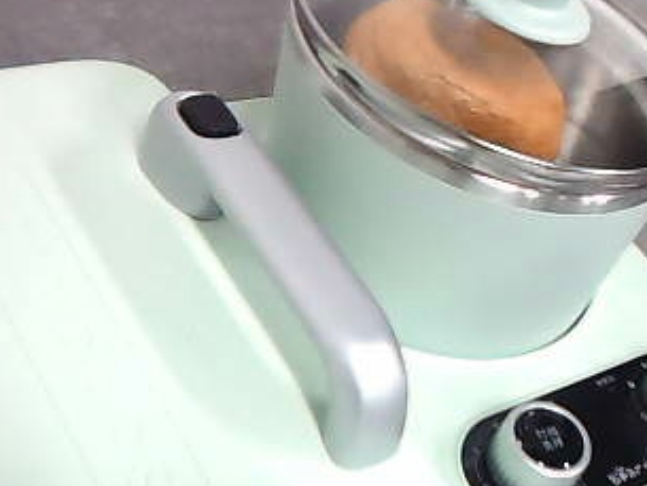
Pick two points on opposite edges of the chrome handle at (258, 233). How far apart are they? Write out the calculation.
Actual size: about 13.7 cm
Endpoints: (168, 95), (395, 444)
Size in pixels = sqrt((395 - 168)^2 + (444 - 95)^2) = 416 px
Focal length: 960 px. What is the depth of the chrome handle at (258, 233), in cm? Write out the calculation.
Depth = focal length * actual size / size in pixels = 960 * 13.7 / 416 = 31.6 cm
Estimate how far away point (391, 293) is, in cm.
34.7
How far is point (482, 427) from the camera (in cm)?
34.6
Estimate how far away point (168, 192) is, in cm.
33.2
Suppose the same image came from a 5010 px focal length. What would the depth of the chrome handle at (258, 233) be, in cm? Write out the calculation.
Depth = focal length * actual size / size in pixels = 5010 * 13.7 / 416 = 165.0 cm
